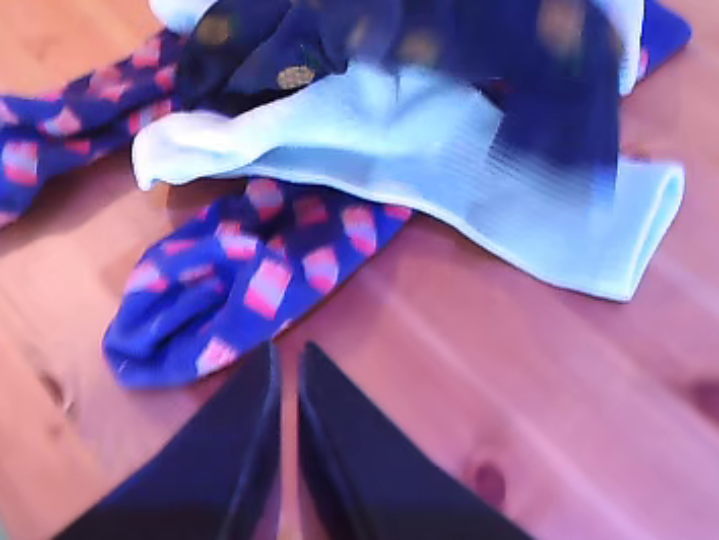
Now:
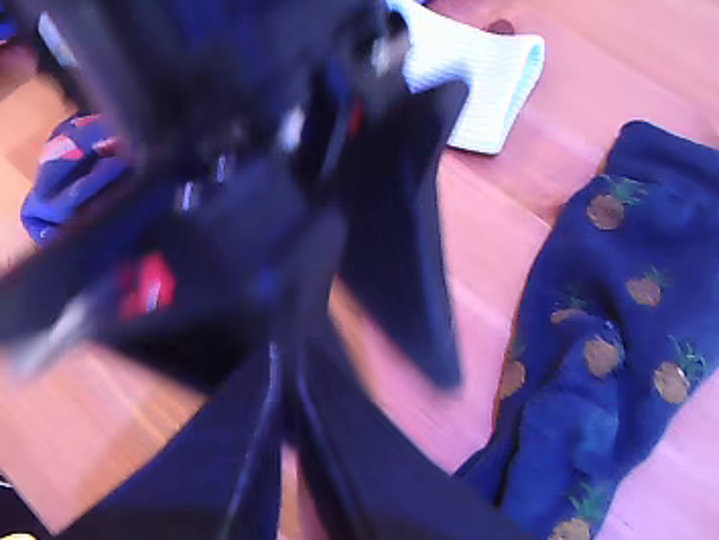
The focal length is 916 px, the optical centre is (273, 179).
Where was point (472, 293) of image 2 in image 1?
[588, 481]
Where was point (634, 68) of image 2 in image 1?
out of view
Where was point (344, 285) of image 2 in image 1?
hidden
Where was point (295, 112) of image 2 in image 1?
hidden
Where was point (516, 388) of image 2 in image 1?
out of view
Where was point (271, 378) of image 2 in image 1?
on the gripper
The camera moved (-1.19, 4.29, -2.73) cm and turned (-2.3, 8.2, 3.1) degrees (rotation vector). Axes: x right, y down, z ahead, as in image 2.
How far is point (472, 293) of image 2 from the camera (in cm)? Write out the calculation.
Match in image 1: (588, 481)
Lens distortion: small
Corrected for the turn = (588, 481) rotated by (2.3, -8.2, -3.1) degrees = (459, 417)
Disparity in y = 417 - 293 = 124 px
Pixels from centre = 417 - 179 = 238 px
Depth = (focal length * move down - pixels from centre * move ahead) / disparity = (916 * 4.29 - 238 * (-2.73)) / 124 = (3929.64 - (-649.74)) / 124 = 4579.38 / 124 = 36.9 cm
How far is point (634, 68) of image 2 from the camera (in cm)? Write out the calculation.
Match in image 1: out of view, so can't triangulate
Estimated depth ≈ 43.2 cm
